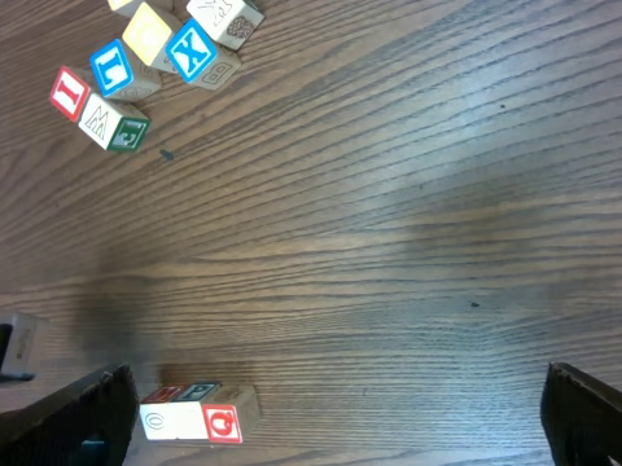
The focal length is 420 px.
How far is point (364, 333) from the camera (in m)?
0.293
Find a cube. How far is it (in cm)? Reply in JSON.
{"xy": [114, 123], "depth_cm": 29.3}
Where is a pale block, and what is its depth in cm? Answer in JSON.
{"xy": [152, 27], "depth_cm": 27.1}
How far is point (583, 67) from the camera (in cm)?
22.8
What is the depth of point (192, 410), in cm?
31.4
